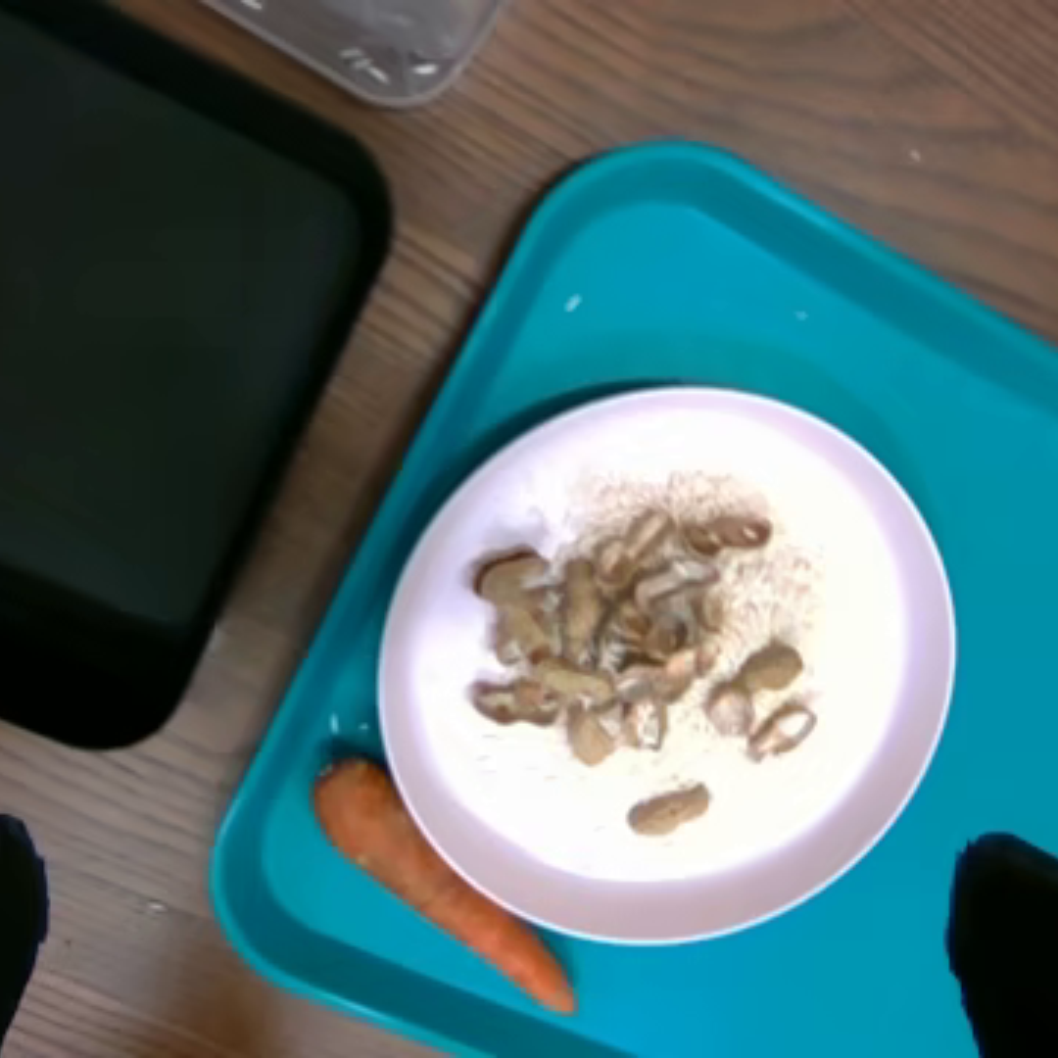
- After a top-bottom mirror of this image, would the carrot sit in the left or right half?
- Left.
- If each half of the frame held a separate inventory, which half's inventory, right or left, would contain the carrot?
- Left.
